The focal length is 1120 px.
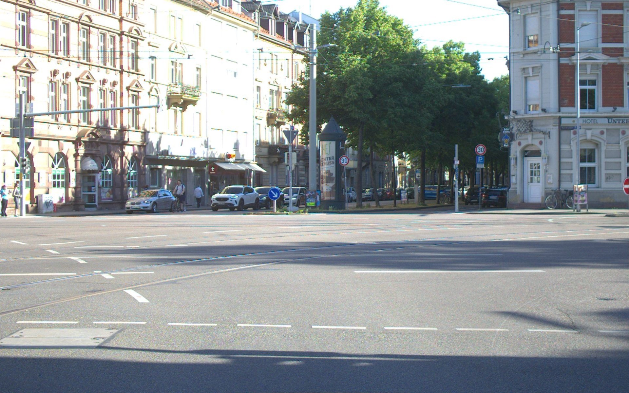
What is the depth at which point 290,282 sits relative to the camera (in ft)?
50.1

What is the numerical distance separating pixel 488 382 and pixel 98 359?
3023 mm

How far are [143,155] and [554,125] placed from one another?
29.9 m

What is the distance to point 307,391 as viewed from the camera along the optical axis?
25.9 feet

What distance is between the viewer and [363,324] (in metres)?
11.2

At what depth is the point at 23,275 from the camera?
16.2m

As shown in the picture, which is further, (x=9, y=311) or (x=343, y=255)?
(x=343, y=255)

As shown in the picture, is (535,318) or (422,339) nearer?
(422,339)

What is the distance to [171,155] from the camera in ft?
252

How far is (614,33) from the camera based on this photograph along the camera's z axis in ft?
188

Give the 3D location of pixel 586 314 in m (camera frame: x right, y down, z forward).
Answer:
(2.99, 1.32, 12.25)

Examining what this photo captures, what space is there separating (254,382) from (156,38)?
7049 centimetres

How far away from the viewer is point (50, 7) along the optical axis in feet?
207

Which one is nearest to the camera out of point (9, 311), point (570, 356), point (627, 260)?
point (570, 356)

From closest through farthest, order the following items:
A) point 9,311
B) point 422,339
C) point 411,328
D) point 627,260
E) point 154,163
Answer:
point 422,339 < point 411,328 < point 9,311 < point 627,260 < point 154,163

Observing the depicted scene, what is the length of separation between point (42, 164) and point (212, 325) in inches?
2120

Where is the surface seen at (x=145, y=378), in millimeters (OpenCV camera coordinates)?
(-1221, 1350, 8211)

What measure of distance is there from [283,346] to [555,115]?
49.9m

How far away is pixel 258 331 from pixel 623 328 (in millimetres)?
3727

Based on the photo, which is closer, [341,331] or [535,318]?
[341,331]

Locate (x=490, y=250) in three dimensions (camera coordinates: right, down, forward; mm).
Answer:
(3439, 1116, 21622)

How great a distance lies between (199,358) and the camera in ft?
29.7

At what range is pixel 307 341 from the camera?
10.0m
